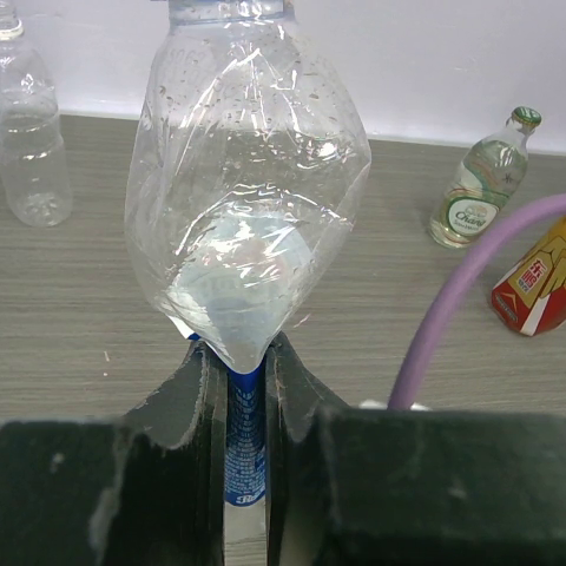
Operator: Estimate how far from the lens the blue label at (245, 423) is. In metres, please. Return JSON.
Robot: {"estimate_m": 0.120}
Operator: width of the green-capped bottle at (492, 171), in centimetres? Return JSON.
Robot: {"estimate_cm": 6.2}
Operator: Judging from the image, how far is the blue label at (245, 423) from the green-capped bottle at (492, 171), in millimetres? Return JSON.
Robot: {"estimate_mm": 454}
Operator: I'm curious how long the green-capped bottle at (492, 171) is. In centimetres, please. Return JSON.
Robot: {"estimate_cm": 16.6}
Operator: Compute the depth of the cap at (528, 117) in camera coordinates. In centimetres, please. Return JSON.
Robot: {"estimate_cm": 43.9}
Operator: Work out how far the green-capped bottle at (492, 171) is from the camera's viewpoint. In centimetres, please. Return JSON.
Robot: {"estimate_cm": 47.0}
